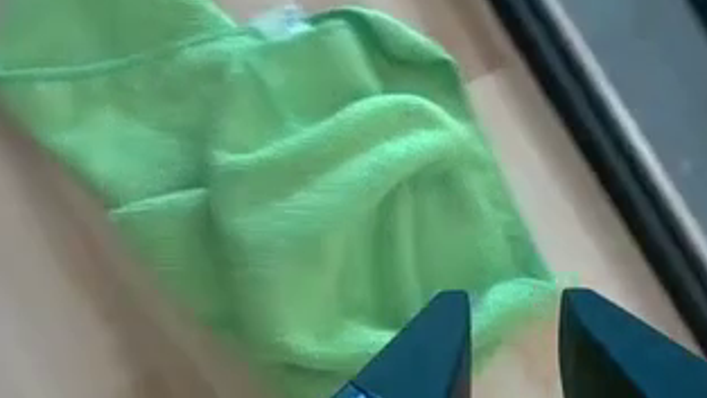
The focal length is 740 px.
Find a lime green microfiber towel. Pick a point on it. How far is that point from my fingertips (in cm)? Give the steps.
Where the fingertips would meet: at (532, 331), depth ≈ 10.9 cm
Lime green microfiber towel: at (281, 159), depth ≈ 29.2 cm
Ahead = object depth − fingertip depth = 29.2 − 10.9 = 18.3 cm
Right of the fingertips ≈ -8.1 cm
Down from the fingertips ≈ -3.7 cm
Distance = √(ahead² + right² + down²) = √(18.3² + (-8.1)² + (-3.7)²) = 20.4 cm
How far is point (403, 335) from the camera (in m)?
0.09
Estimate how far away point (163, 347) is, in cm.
29.5
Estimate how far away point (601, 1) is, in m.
1.59
